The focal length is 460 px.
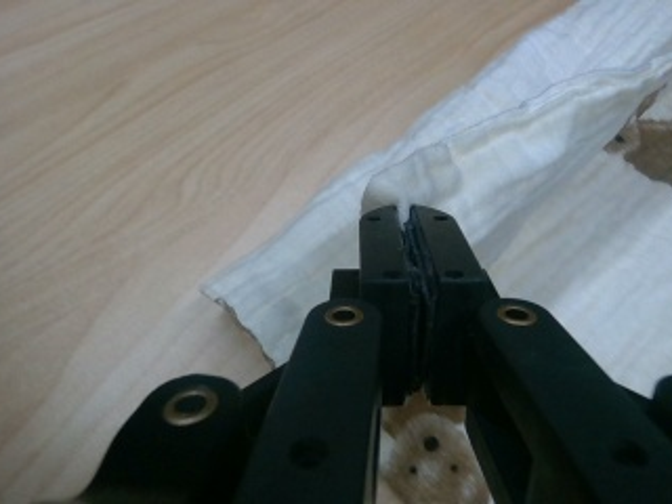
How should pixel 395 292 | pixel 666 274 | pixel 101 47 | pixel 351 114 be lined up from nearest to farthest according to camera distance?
pixel 395 292, pixel 666 274, pixel 351 114, pixel 101 47

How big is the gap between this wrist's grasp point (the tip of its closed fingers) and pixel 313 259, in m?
0.070

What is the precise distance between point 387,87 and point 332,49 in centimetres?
4.0

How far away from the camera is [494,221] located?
0.152 metres

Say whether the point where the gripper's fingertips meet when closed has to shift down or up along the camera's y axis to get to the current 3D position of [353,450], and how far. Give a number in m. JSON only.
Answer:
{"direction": "down", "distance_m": 0.020}

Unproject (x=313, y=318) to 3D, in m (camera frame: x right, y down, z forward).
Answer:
(-0.004, 0.011, 0.077)

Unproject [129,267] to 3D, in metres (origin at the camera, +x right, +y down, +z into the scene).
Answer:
(-0.080, 0.006, 0.184)

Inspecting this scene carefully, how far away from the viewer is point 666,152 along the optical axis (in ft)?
0.681

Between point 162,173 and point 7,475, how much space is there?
0.121 metres

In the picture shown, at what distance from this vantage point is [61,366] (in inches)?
6.52

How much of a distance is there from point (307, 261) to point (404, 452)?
0.075 m

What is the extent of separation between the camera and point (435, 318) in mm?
83

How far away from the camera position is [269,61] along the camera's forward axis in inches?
9.43

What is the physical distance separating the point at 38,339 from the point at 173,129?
0.105 metres

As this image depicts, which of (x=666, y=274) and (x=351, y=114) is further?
(x=351, y=114)

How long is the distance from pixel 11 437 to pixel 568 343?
0.172 meters

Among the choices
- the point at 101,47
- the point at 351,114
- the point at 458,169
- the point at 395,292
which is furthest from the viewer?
the point at 101,47

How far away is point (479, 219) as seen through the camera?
0.150 meters

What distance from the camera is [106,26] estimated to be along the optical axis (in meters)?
0.254

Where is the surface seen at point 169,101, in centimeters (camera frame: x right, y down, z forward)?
(-8.0, -7.3, 22.6)

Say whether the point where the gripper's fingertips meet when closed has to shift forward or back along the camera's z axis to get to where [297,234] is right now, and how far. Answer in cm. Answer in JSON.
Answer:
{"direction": "forward", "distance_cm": 6.9}

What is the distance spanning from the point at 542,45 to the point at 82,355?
24.8cm

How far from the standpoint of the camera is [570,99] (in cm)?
17.1

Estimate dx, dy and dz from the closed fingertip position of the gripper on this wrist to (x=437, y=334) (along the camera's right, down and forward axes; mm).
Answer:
(0, 13, -28)

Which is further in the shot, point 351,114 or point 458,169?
point 351,114

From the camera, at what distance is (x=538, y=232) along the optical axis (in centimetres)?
18.7
